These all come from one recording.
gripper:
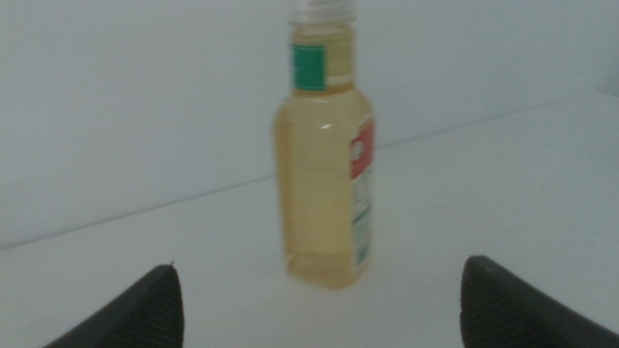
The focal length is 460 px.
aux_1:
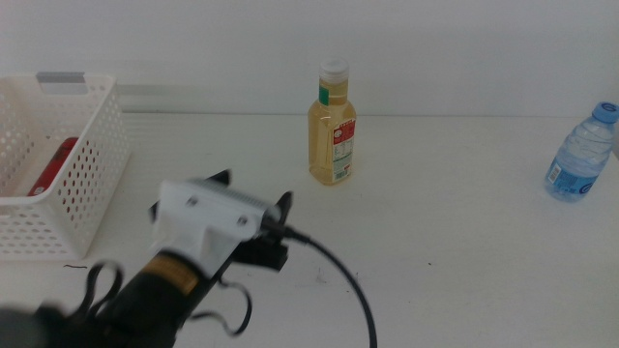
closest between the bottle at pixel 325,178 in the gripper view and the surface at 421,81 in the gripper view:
The bottle at pixel 325,178 in the gripper view
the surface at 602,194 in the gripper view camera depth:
44.5 centimetres
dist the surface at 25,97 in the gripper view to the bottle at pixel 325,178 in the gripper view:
26.3 centimetres
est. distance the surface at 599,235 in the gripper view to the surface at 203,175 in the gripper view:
36.4 centimetres
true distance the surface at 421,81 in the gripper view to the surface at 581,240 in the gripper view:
23.8 centimetres
